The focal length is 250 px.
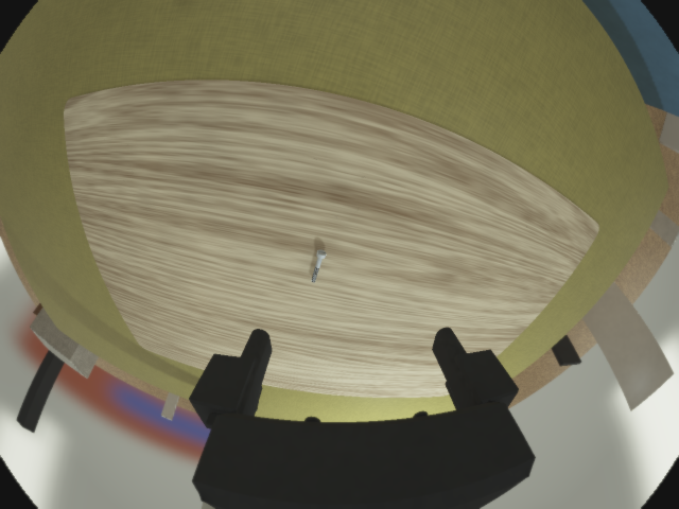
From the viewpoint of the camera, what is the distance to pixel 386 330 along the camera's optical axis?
0.266 m

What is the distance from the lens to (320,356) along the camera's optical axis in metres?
0.302

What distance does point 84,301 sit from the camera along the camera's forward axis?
27.0cm

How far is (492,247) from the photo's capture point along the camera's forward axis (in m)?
0.198

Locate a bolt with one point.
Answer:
(318, 263)

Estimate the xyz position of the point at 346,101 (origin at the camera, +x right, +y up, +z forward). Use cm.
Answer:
(0.4, 9.6, 13.3)

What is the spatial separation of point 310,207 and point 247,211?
0.050 m

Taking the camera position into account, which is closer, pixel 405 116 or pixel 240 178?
pixel 405 116

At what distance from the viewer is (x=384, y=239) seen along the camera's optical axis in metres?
0.194

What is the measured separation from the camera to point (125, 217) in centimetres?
17.7

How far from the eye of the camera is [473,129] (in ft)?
0.459

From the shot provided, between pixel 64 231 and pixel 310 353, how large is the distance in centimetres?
39.6

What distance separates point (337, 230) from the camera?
0.623 ft

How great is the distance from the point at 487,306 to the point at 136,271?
16.41 inches

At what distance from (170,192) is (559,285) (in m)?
0.451

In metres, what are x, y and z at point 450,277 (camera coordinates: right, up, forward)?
(0.107, -0.022, 0.219)

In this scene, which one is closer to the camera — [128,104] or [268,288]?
[128,104]

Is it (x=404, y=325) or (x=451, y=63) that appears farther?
(x=404, y=325)
